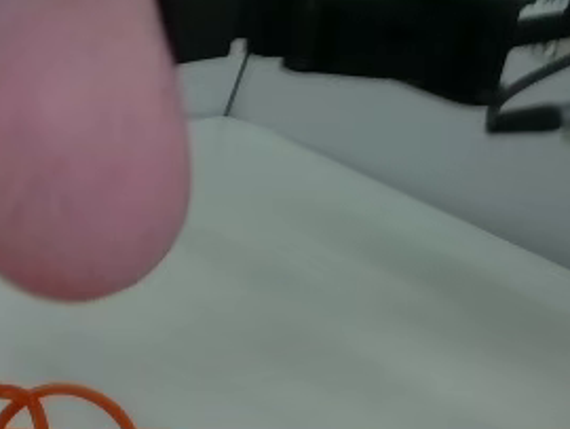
I want to know how far the surface at <338, 237> is from the surface at <566, 231>. Use inches. Round it. Answer: Roughly 8 in in a straight line.
Estimate depth: the surface at <452, 225>. Use inches. Round it. Answer: The surface at <452, 225> sits about 34 in away.
Depth of the surface at <338, 237> minus depth of the surface at <9, 339>? Use inches. Round it. Answer: That's about 11 in.
What's the depth of the surface at <362, 415> in this frame? Use inches. Round it. Answer: Around 21 in.
Which is more close to camera, the surface at <566, 231> or the surface at <467, 421>? Answer: The surface at <467, 421>, it seems.
What is the distance between the surface at <9, 339> and the surface at <467, 421>, measured point to point? Use inches. Round it. Answer: It comes to 8 in.
How far away from the viewer does the surface at <347, 225> sit? Use inches. Round it. Answer: I'd say 31 in.
